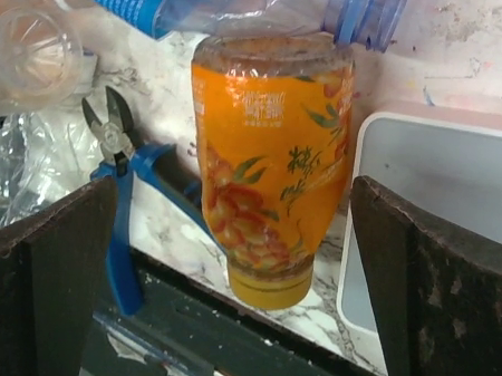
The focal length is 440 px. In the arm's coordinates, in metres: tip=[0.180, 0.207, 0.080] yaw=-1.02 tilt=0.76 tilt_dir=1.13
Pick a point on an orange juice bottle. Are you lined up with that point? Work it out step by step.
Orange juice bottle: at (271, 96)
Spot straight below the gripper: (241, 180)
Error right in the picture ≈ 0.012 m
Error up in the picture ≈ 0.030 m
Picture right, in the arm's axes = (cos(yaw), sin(yaw)) = (cos(-1.02), sin(-1.02)) = (0.523, -0.852)
Picture up, in the arm's axes = (-sin(yaw), cos(yaw)) = (0.852, 0.523)
Move = error right * picture right + error up * picture up = 0.012 * (0.523, -0.852) + 0.030 * (0.852, 0.523) = (0.032, 0.005) m
Goal = tip + move = (0.180, 0.207) + (0.032, 0.005) = (0.212, 0.212) m
Distance to move = sqrt(0.032^2 + 0.005^2) = 0.032 m
Lined up (within 0.02 m)? 0.032 >= 0.02, so no
